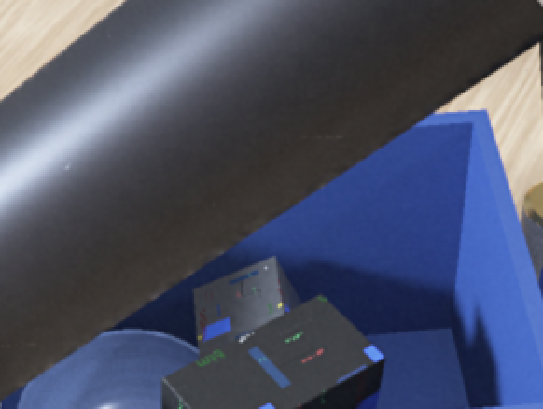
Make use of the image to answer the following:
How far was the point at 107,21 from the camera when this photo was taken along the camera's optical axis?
373mm

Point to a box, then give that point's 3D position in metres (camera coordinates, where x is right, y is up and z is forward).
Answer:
(278, 378), at (0.005, -0.108, 0.887)

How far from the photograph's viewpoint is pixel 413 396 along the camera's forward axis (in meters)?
1.07

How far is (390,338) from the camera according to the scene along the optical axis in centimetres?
111.5

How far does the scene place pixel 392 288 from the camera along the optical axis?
1081mm

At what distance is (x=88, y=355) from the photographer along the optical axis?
106.0cm

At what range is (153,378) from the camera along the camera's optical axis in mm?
1068

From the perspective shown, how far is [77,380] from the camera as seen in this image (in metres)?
1.06
